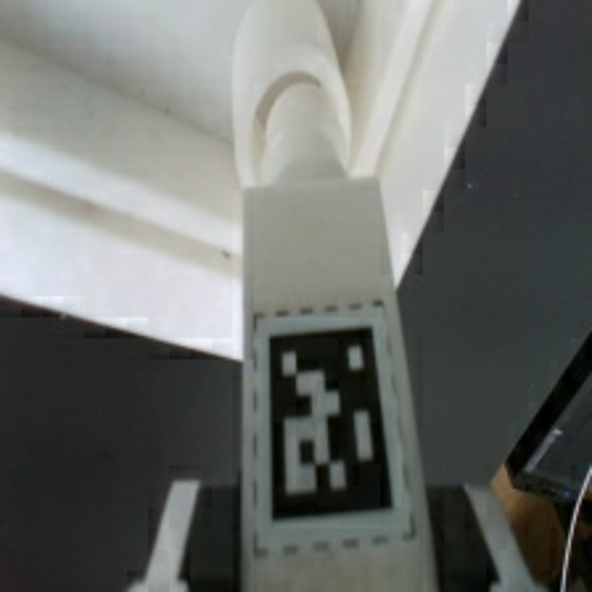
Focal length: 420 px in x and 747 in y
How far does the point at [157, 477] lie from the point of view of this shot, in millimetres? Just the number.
210
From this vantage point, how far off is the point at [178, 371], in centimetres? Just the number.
18.5
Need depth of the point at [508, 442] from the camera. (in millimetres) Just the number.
259
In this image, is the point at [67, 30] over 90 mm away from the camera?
yes
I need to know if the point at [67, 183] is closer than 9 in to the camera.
yes
